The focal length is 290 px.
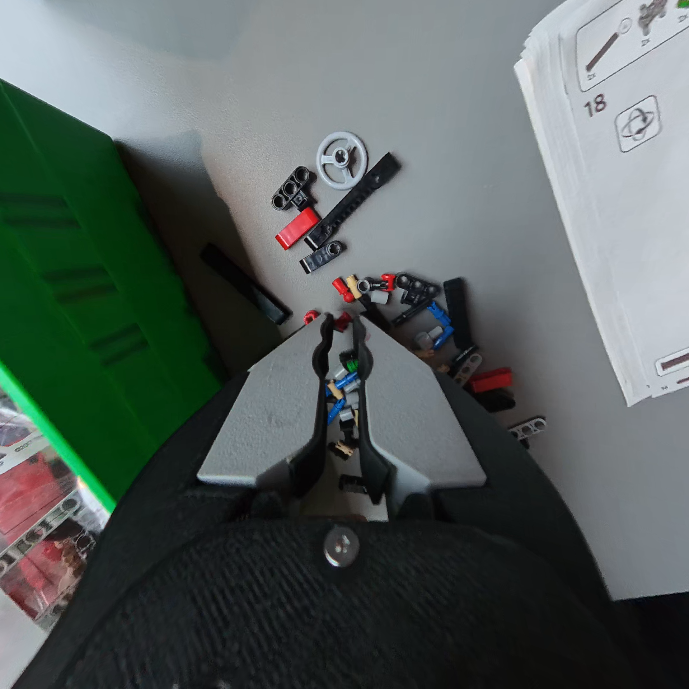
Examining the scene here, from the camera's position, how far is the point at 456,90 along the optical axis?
125mm

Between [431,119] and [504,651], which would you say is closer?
[504,651]

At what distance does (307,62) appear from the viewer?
0.124 meters

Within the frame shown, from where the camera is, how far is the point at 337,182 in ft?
0.453

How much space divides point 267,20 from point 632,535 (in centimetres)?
38.2

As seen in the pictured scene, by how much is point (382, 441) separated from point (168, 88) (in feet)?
0.573

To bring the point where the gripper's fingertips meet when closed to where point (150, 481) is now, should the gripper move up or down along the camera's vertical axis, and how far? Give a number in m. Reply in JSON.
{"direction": "down", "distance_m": 0.045}

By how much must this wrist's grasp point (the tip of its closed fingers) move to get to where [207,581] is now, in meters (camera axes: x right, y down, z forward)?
(-0.021, 0.053, -0.107)

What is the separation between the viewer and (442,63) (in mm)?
122

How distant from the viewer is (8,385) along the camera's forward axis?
0.229 feet

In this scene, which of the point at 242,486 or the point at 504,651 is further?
the point at 242,486

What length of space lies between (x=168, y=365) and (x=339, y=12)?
163mm

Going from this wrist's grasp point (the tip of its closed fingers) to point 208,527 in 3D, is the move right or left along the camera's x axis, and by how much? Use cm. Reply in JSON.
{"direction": "left", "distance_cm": 2.6}

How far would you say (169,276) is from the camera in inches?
5.86

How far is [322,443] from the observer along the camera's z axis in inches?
3.02

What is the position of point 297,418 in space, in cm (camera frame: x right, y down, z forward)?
(-1.3, 2.0, 7.9)

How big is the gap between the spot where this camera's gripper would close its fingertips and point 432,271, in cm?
5.3

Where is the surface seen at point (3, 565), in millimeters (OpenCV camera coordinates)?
(-145, 94, 123)

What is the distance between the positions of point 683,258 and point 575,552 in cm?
17.4

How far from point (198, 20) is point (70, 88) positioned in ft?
0.222

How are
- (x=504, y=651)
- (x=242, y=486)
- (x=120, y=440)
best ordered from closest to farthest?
1. (x=504, y=651)
2. (x=242, y=486)
3. (x=120, y=440)

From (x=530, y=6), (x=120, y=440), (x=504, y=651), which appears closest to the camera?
(x=504, y=651)

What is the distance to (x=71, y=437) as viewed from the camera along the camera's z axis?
7.9 cm

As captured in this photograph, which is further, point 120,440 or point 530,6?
point 530,6

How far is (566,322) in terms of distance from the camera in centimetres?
16.0

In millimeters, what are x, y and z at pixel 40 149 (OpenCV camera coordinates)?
(-101, -65, 96)

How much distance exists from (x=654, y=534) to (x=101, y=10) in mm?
443
